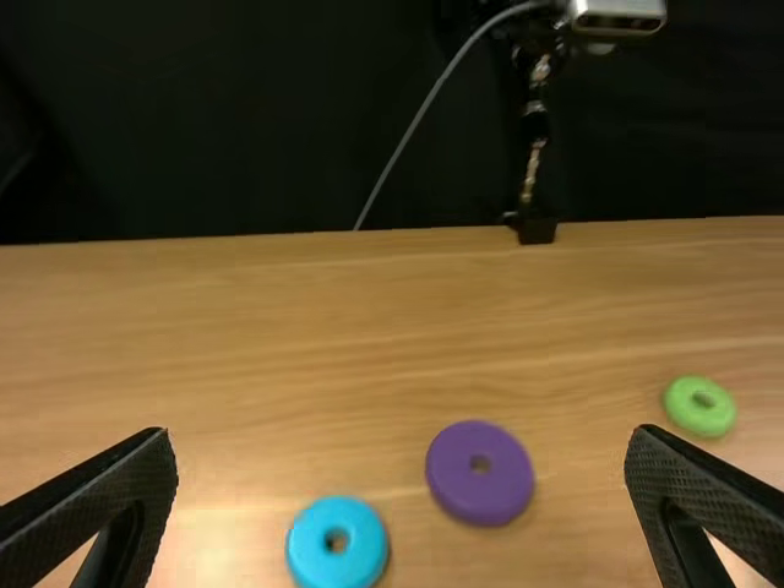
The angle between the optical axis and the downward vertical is 51°.
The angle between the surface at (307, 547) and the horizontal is 1°.
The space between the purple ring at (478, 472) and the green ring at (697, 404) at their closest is 13.7 centimeters.
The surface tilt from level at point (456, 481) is 1°.
